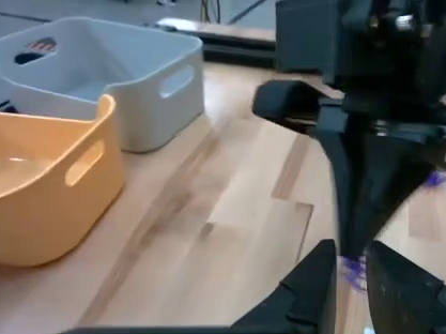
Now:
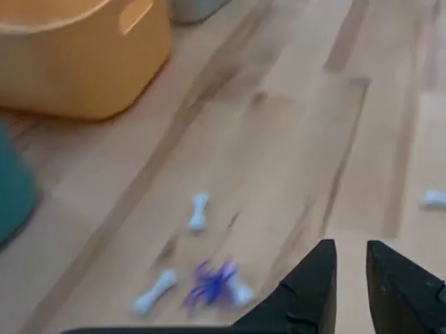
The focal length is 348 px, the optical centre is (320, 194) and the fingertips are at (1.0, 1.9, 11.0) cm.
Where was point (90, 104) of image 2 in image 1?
[28, 256]
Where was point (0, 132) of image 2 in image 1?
out of view
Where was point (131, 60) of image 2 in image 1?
[77, 206]
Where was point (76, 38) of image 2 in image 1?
[21, 201]
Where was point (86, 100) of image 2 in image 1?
[24, 253]
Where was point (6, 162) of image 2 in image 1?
out of view
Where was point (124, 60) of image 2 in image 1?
[69, 209]
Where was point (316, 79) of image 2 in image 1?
[263, 207]
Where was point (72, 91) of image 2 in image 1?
[9, 246]
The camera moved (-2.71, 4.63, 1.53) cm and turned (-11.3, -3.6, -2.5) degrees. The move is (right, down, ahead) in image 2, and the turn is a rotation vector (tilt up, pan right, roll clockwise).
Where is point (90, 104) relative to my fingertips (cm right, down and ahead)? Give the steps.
In image 1: (28, 256)
Lens distortion: small
Corrected for the turn = (28, 256) rotated by (11.3, 3.6, 2.5) degrees = (66, 174)
Shift in y = 174 - 104 = 70 px
Pixels from centre = 174 - 194 = -20 px
Depth = (focal length * move down - pixels from centre * move ahead) / shift = (348 * 4.63 - (-20) * 1.53) / 70 = (1611.24 - (-30.6)) / 70 = 1641.84 / 70 = 23.5 cm
Right of the camera ≈ -15.8 cm
Down from the camera ≈ -6.2 cm
From the fingertips = (right, down, depth) - fingertips = (-15.8, -6.2, 23.5) - (1.0, 1.9, 11.0) = (-16.8, -8.1, 12.5) cm
Between the fingers? no
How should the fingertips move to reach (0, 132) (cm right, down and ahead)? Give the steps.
In image 1: out of view, so can't triangulate
Depth ≈ 18.0 cm
Right of the camera ≈ -16.8 cm
Down from the camera ≈ -3.3 cm
From the fingertips = (right, down, depth) - fingertips = (-16.8, -3.3, 18.0) - (1.0, 1.9, 11.0) = (-17.8, -5.2, 7.0) cm
Between the fingers? no
